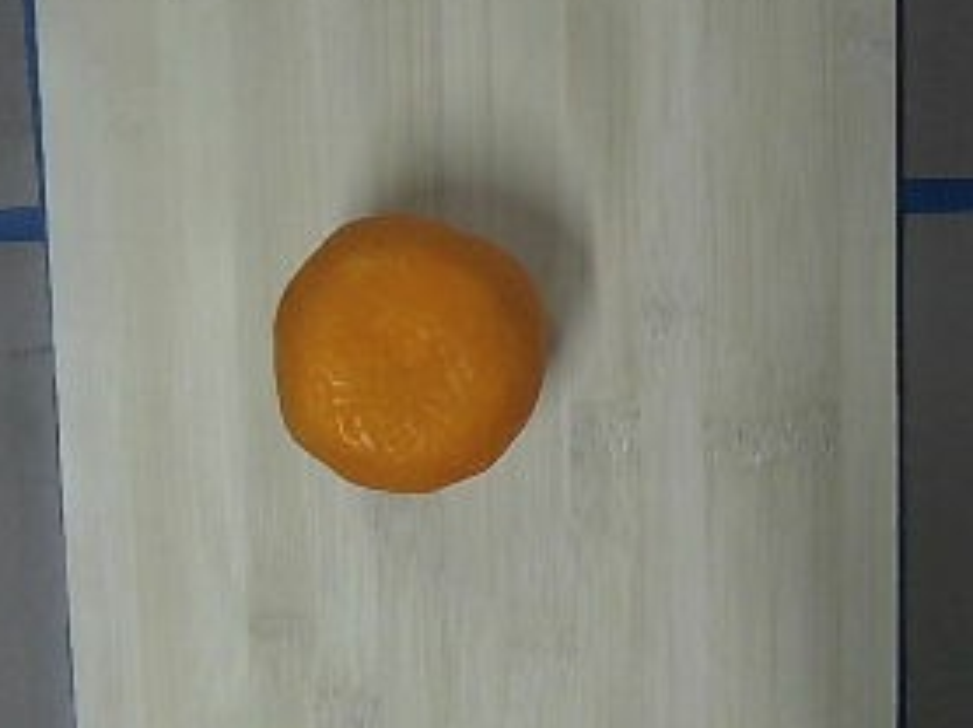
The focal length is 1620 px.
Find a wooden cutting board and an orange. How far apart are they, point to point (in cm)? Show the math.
Wooden cutting board: pixel (565, 708), depth: about 47.4 cm
Orange: pixel (411, 323), depth: about 39.8 cm
Difference in the image plane: about 12.0 cm
Depth difference = 47.4 - 39.8 = 7.6 cm
Total distance = sqrt(difference in the image plane^2 + depth difference^2) = sqrt(12.0^2 + 7.6^2) = 14.2 cm
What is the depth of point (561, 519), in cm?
46.9
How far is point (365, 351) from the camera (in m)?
0.398
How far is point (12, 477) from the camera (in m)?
0.486
